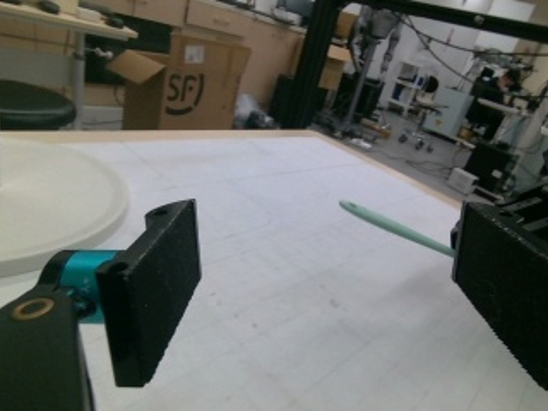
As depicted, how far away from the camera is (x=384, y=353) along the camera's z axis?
256mm

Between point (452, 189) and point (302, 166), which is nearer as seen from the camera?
point (302, 166)

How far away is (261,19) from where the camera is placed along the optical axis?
3.11 meters

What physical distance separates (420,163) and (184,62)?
2481mm

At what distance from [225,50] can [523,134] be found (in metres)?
2.48

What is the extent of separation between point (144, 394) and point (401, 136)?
14.323 feet

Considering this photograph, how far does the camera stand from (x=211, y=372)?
0.21 meters

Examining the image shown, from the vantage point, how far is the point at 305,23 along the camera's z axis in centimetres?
366.8

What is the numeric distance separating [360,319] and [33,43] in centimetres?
219.6

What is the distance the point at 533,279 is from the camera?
0.07 metres

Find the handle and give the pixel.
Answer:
(394, 230)

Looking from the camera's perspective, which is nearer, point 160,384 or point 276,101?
point 160,384

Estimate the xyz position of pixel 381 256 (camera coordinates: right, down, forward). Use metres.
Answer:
(0.110, 0.052, 0.377)

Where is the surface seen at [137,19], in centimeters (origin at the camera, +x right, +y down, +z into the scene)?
(-89.8, -123.1, 248.7)

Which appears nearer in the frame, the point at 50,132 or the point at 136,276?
the point at 136,276

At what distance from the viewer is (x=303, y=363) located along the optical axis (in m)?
0.23

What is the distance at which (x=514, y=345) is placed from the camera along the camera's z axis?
0.08 meters

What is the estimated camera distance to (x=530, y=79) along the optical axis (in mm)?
4833
